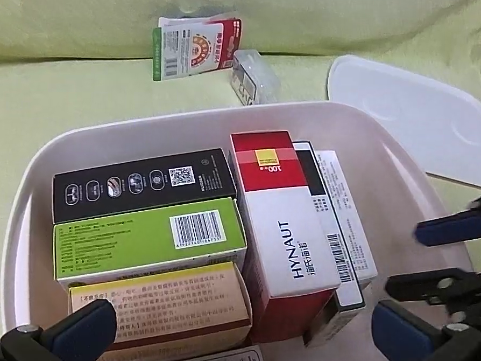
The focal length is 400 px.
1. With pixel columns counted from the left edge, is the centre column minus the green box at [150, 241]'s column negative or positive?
positive
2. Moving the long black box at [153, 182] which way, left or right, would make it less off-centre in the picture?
right
